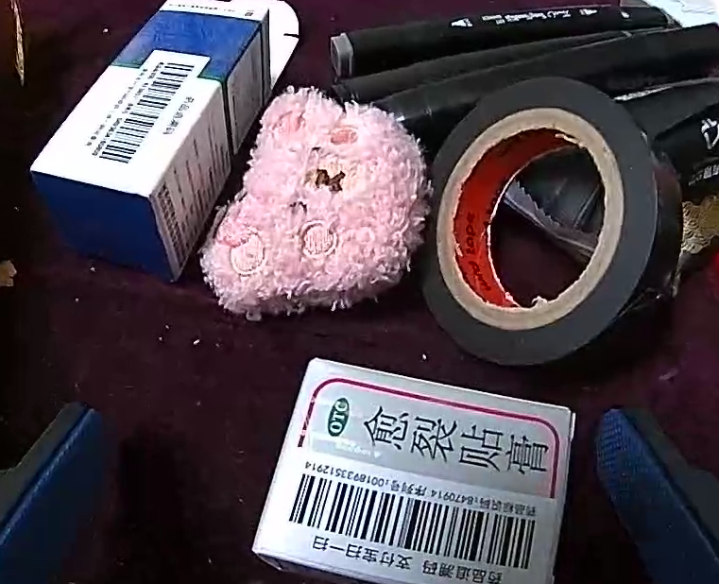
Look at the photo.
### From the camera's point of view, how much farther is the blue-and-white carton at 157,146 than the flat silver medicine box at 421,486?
approx. 3.5 cm

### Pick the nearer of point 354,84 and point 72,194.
point 72,194

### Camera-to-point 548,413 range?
approx. 9.0 cm

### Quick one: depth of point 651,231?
approx. 9.3 cm

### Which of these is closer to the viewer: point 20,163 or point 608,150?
point 608,150

